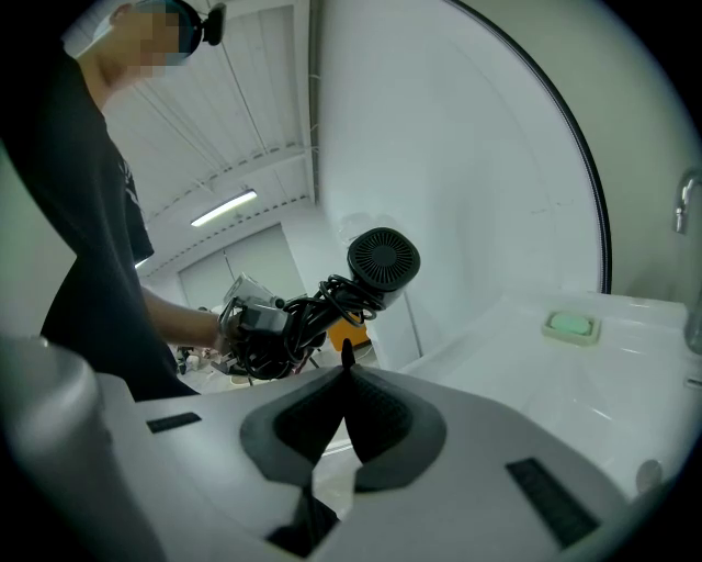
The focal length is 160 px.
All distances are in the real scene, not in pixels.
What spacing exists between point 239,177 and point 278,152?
640 mm

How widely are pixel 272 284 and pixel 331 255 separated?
5.444 ft

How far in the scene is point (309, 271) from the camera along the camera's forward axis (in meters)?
3.759

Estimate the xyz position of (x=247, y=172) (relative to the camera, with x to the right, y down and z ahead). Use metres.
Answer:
(-1.415, -1.515, 1.832)

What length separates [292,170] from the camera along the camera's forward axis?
2.438 meters

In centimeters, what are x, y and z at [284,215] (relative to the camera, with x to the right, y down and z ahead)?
(-154.4, -158.3, 363.7)

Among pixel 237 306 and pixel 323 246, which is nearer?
pixel 237 306

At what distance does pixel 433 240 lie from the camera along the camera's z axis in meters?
0.671

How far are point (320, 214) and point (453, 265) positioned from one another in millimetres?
3622

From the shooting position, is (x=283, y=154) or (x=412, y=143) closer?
(x=412, y=143)

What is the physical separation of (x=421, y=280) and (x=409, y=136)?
704 millimetres

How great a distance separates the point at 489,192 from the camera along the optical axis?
0.348 metres

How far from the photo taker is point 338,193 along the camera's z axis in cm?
188.9

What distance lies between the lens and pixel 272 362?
0.197m

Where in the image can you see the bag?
[347,353]

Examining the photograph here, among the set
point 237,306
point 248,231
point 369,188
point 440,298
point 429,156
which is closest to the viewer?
point 237,306

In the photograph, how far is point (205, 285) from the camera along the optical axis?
362.7 centimetres

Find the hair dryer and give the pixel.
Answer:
[383,260]

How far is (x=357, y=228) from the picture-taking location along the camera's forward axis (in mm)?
1081
